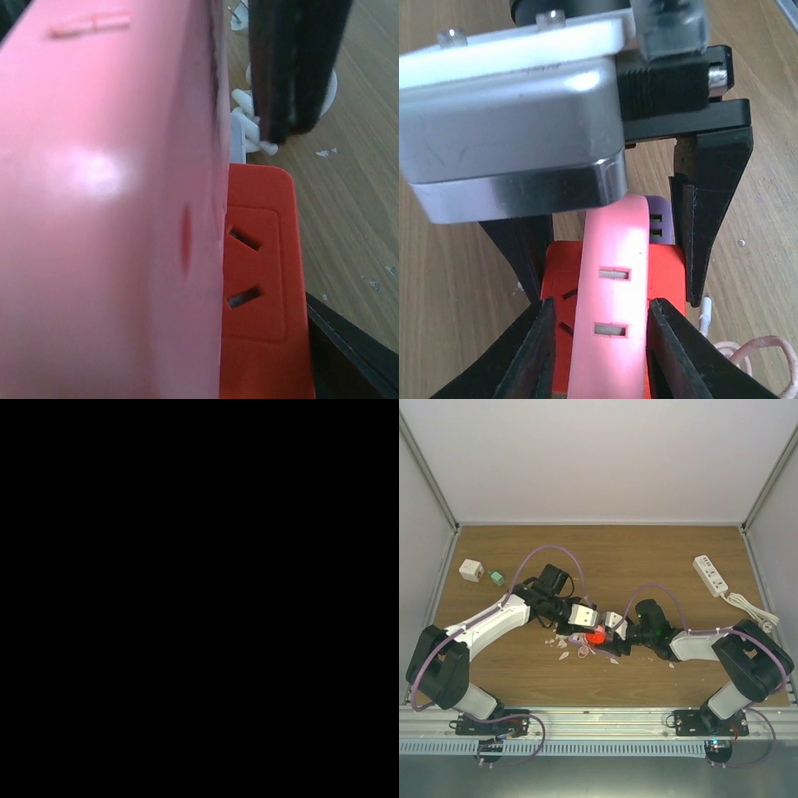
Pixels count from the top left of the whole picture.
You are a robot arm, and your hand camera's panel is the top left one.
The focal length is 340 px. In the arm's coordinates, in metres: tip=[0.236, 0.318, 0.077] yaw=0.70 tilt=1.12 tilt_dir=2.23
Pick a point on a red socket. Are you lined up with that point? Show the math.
Red socket: at (261, 268)
Spot straight below the gripper: (152, 359)
Gap right in the picture ≈ 0.020 m
Gap up in the picture ≈ 0.000 m
Picture right, in the arm's axes = (cos(yaw), sin(yaw)) = (cos(0.70), sin(0.70)) = (0.765, 0.644)
Picture up, in the arm's axes = (-sin(yaw), cos(yaw)) = (-0.644, 0.765)
Move = gap right × picture right + gap up × picture up = 0.020 × (0.765, 0.644) + 0.000 × (-0.644, 0.765) = (0.015, 0.013) m
Target = tip + move = (0.236, 0.318) + (0.015, 0.013) = (0.251, 0.331) m
Distance to move = √(0.015² + 0.013²) = 0.01985 m
Lined up (within 0.02 m)? 0.01985 < 0.02, so yes
